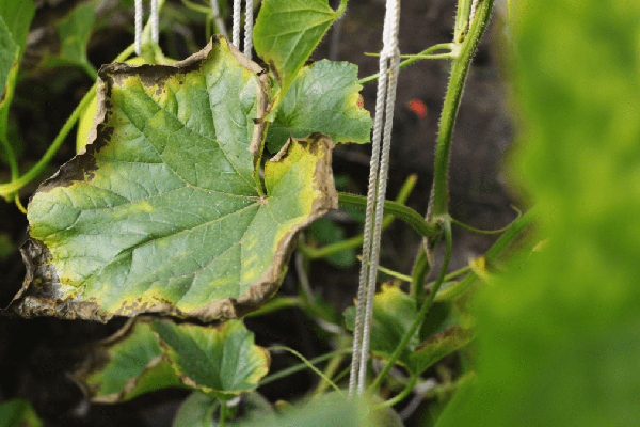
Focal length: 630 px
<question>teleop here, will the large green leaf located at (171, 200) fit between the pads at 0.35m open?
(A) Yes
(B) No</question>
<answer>A</answer>
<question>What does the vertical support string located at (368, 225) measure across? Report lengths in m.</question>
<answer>0.003m</answer>
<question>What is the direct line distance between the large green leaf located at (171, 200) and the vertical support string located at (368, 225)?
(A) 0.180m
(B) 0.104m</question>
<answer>B</answer>
